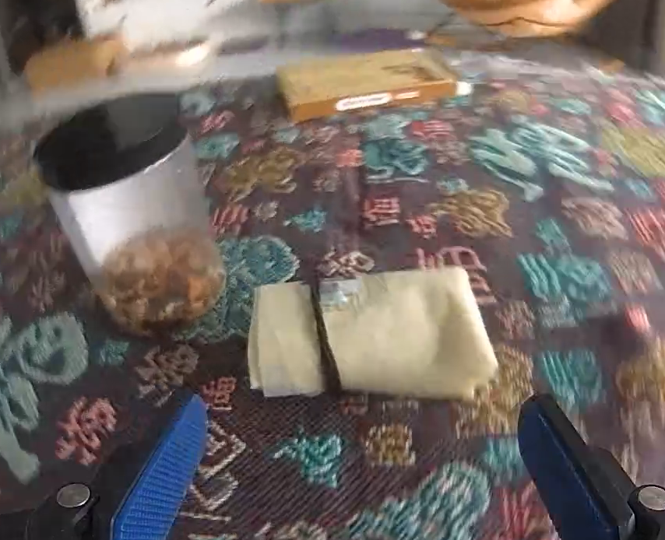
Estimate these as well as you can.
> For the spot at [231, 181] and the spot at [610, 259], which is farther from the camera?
The spot at [231, 181].
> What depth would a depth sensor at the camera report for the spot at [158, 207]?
Around 9.8 in.
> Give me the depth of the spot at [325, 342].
Around 9.4 in.
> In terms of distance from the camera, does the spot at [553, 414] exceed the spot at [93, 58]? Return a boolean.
False
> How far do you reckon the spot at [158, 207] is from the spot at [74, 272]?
Around 5.9 in.
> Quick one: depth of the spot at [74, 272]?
Around 13.5 in.
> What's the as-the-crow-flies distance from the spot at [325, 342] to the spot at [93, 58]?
Around 114.7 in.
